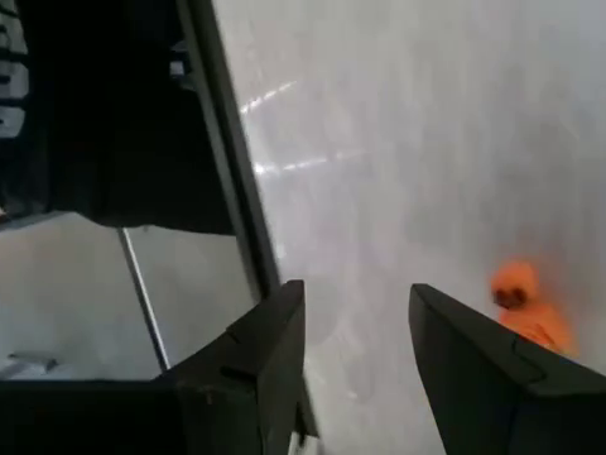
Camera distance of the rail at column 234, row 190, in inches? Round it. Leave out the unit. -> 6
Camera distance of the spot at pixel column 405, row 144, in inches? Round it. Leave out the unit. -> 5
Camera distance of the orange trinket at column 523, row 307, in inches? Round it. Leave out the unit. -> 4
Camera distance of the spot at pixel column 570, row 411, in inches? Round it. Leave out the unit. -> 2
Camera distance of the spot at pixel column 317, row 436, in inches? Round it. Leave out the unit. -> 7
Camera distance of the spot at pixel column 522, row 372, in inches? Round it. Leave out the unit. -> 2
